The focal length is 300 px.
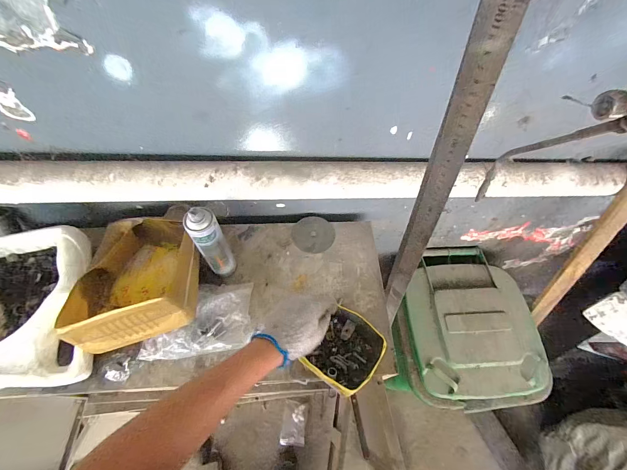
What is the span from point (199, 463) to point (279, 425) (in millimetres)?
305

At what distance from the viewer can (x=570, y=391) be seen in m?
1.134

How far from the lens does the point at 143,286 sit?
57.7 cm

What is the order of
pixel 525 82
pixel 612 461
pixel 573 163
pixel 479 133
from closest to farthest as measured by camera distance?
1. pixel 525 82
2. pixel 479 133
3. pixel 573 163
4. pixel 612 461

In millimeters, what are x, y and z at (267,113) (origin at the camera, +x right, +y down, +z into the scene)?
(-81, -214, 522)

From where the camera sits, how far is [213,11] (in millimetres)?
390

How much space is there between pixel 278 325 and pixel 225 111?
0.370 meters

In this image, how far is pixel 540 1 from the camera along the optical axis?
1.336ft

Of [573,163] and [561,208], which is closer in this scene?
[573,163]

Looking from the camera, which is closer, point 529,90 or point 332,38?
point 332,38

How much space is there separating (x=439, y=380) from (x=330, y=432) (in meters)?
0.599

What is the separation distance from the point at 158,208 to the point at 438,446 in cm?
132.2

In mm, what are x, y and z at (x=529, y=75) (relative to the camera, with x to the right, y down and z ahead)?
(366, -269, 500)

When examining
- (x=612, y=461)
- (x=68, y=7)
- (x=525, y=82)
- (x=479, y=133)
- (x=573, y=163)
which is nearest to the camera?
(x=68, y=7)

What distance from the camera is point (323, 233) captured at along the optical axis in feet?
2.399

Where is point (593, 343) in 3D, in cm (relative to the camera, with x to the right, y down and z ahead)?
(93.6, 36.5, 99.2)

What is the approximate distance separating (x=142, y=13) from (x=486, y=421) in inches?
62.37

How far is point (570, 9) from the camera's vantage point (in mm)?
419

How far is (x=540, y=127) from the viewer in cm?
56.7

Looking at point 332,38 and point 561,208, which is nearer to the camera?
point 332,38

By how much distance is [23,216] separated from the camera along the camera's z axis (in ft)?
2.278

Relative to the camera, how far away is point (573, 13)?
1.392 ft

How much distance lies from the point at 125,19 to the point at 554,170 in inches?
32.06
